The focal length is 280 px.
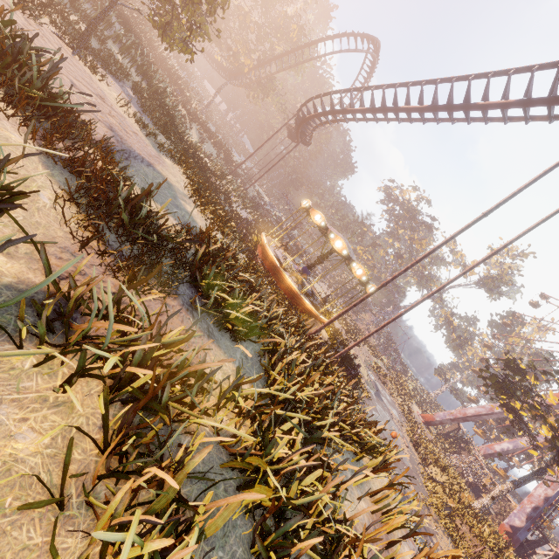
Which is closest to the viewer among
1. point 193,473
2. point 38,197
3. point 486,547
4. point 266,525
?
point 193,473

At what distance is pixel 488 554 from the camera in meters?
17.4

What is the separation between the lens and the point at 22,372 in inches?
106

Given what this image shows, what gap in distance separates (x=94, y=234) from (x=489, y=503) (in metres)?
31.4

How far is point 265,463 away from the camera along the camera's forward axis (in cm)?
373

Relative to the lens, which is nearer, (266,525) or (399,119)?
(266,525)

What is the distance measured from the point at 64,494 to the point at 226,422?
2.46 m

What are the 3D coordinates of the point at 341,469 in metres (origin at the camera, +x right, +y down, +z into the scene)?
(1.23, 3.75, 5.52)

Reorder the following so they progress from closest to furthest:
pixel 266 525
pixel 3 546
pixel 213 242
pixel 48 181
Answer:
pixel 3 546 → pixel 266 525 → pixel 48 181 → pixel 213 242

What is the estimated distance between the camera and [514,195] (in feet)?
29.9

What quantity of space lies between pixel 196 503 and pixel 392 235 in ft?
212

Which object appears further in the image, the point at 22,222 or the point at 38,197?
the point at 38,197

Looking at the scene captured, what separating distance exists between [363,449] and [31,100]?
11902 millimetres

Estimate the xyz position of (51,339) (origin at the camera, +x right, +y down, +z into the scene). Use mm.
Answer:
(-2535, 664, 3102)

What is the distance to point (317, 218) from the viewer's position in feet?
53.3

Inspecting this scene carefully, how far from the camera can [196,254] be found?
6906mm

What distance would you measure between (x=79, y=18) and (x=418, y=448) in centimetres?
3617

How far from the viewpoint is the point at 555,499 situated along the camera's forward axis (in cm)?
2631

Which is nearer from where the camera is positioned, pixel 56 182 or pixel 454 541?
pixel 56 182

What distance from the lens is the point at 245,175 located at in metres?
43.2

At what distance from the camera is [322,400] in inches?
272

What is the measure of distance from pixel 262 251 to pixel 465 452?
38.9 m

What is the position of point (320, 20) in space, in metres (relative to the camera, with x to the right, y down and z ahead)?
(10.99, -68.62, 74.06)
